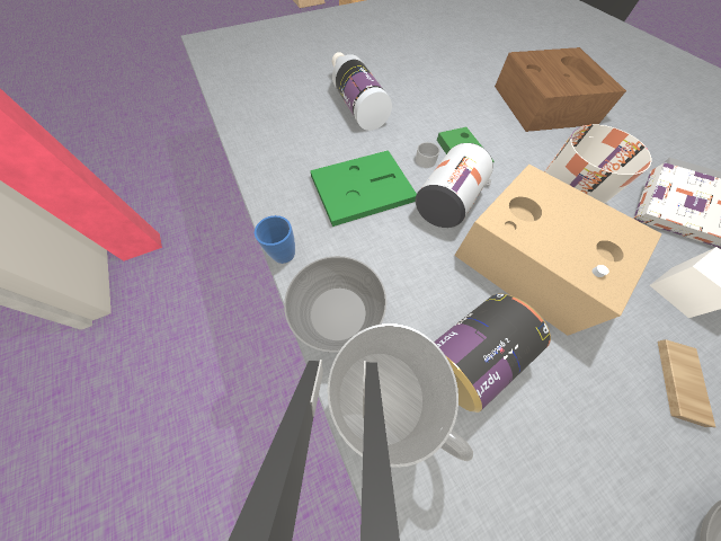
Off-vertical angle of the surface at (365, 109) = 1 deg
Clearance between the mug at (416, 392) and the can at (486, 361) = 12 millimetres
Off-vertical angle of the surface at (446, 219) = 0 deg
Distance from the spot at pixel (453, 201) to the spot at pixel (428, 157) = 139 millimetres
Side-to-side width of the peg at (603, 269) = 11 millimetres
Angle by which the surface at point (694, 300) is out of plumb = 0 deg
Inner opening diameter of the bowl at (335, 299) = 110 millimetres
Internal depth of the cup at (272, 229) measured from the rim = 52 millimetres
